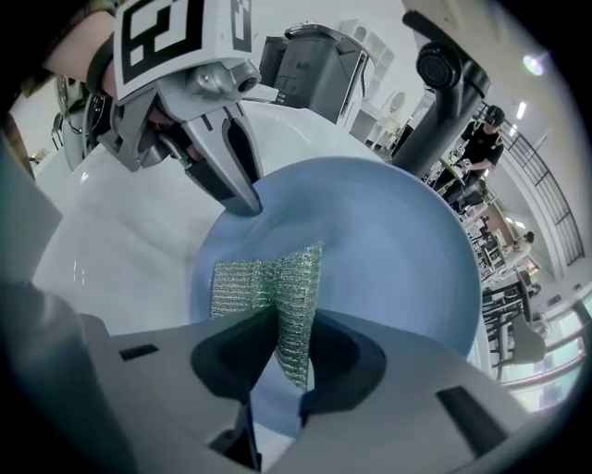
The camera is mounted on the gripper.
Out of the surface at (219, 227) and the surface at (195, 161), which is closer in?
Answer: Of the two, the surface at (219, 227) and the surface at (195, 161), the one nearest the camera is the surface at (195, 161).
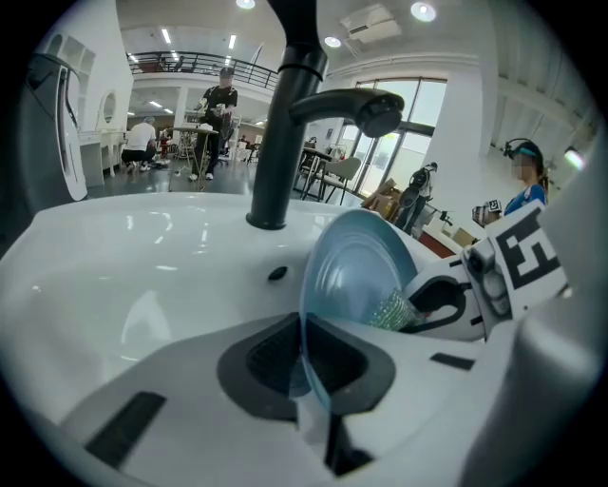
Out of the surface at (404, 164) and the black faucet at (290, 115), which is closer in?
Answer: Of the two, the surface at (404, 164) and the black faucet at (290, 115), the one nearest the camera is the black faucet at (290, 115).
